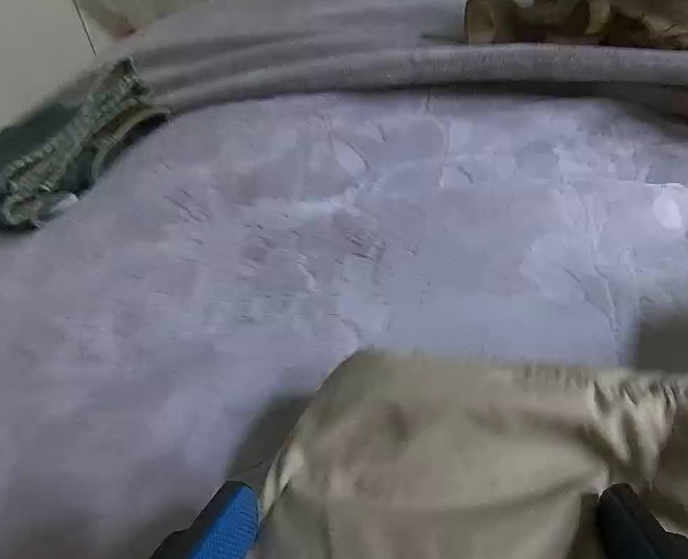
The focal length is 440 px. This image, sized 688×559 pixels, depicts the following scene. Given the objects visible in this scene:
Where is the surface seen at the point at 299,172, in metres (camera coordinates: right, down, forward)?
(-0.028, -0.066, 0.266)

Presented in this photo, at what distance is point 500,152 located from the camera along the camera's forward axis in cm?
24.6

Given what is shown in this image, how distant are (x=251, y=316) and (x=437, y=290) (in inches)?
3.18

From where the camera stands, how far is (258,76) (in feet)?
1.242

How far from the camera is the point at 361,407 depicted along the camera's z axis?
11.3 cm

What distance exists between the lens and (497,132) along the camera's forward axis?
0.866 feet

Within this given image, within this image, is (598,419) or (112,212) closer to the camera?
(598,419)

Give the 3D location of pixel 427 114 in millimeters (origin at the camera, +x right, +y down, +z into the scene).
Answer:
(53, -117, 292)

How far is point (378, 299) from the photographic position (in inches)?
7.24

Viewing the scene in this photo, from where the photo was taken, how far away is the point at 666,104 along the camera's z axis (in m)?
0.267

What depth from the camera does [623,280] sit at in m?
0.165

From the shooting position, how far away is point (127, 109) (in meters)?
0.405

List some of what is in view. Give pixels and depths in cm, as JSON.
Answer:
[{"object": "grey blanket roll", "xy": [492, 71], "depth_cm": 28.9}, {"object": "lavender bedspread", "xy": [349, 247], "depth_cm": 20.9}, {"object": "beige puffer jacket", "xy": [492, 519], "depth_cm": 8.9}]

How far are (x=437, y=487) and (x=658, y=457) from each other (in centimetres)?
6.3

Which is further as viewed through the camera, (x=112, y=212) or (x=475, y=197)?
(x=112, y=212)

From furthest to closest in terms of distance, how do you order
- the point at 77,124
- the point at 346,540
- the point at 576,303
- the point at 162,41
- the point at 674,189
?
the point at 162,41 > the point at 77,124 > the point at 674,189 > the point at 576,303 > the point at 346,540

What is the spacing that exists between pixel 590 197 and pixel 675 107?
0.175m

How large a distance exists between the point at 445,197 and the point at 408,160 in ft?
0.144
